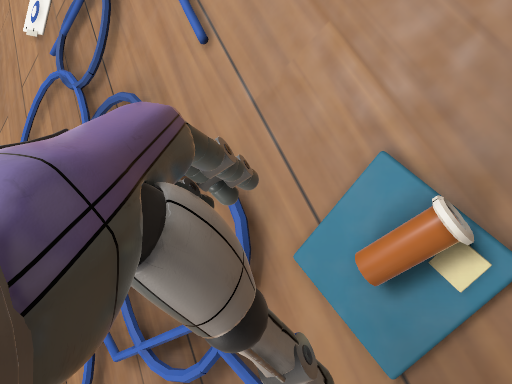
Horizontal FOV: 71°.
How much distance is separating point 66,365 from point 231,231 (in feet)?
0.17

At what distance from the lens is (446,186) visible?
33.3cm

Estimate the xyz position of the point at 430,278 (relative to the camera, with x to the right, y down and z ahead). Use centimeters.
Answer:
(15.8, 7.8, 32.6)

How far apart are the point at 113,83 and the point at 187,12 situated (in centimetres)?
26.7

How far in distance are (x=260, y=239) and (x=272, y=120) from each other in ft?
0.52

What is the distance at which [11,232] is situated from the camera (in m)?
0.06

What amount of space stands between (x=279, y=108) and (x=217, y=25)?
20.4cm

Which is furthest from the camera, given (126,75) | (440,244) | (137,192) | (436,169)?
(126,75)

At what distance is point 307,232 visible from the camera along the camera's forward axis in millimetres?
424

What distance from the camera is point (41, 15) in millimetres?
1097

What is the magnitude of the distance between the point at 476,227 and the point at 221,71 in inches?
15.95

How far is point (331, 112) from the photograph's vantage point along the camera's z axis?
419mm

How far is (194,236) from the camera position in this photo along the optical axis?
0.09 meters

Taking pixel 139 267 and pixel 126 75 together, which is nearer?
pixel 139 267

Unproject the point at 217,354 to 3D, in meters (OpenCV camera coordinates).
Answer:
(-0.049, 0.208, 0.459)

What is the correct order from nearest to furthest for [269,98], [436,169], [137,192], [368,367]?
[137,192] → [436,169] → [368,367] → [269,98]

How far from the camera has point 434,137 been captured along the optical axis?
1.129 feet

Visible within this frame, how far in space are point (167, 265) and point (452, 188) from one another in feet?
1.04

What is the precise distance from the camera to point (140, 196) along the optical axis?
85 millimetres

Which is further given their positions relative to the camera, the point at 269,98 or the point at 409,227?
the point at 269,98

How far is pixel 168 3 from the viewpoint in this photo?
0.67 metres

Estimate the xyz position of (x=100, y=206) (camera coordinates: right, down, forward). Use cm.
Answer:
(-3.0, 0.3, 7.0)
